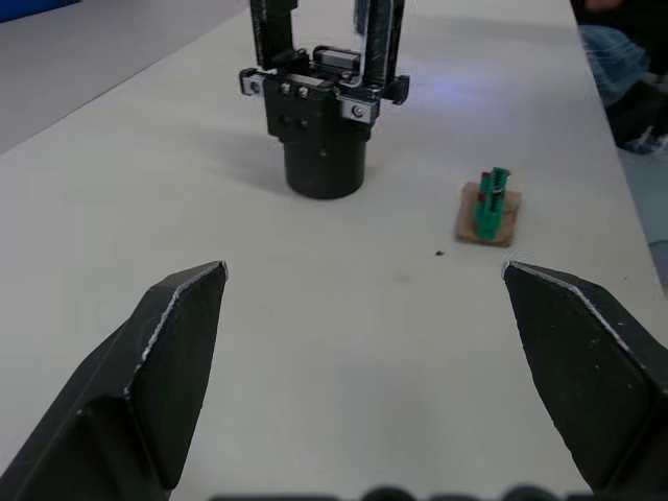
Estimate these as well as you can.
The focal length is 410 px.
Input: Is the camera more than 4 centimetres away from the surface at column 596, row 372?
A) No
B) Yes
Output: B)
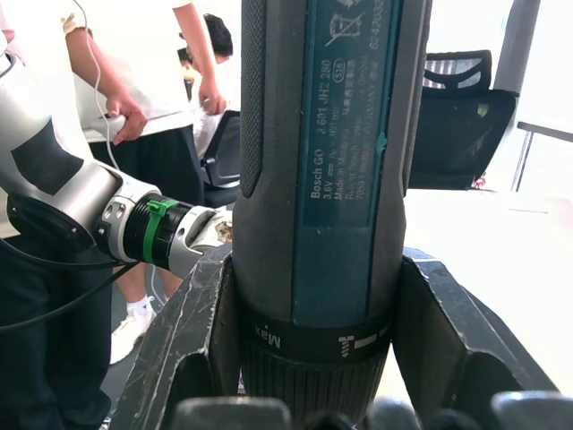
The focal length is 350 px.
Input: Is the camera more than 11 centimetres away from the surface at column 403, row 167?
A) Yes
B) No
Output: B)
